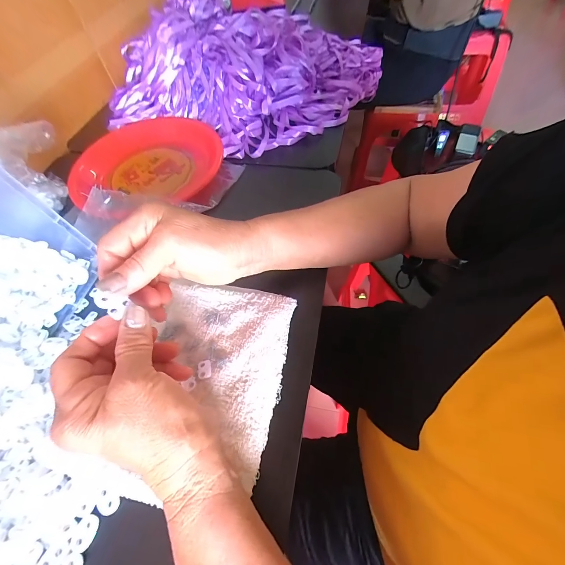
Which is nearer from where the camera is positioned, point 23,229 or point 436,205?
point 436,205

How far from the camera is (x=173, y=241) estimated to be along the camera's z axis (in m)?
0.22

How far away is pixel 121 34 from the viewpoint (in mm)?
1037

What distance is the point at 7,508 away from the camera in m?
0.23

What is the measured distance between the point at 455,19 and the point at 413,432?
1.12 metres

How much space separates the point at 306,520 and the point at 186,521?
11.23 inches

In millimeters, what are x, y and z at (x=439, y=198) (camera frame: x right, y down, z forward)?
(162, -87, 296)

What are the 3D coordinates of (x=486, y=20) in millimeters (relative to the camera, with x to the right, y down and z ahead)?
(844, -1085, 1191)

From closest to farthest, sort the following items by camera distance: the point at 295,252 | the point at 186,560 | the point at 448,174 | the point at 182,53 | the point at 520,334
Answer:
the point at 186,560
the point at 520,334
the point at 295,252
the point at 448,174
the point at 182,53

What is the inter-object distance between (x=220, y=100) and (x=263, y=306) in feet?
1.26

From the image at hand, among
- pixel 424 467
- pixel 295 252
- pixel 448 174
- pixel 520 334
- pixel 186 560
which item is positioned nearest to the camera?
pixel 186 560

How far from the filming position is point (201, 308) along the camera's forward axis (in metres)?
0.31

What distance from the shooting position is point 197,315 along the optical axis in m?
0.30

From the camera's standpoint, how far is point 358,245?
301mm

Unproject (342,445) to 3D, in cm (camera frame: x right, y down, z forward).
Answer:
(9.5, 26.0, 46.0)

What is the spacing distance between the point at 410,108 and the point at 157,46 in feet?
3.00

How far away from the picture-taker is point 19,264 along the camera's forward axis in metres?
0.33

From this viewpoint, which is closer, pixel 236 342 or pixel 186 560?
pixel 186 560

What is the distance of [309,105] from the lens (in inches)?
19.64

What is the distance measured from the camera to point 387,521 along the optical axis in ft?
0.85
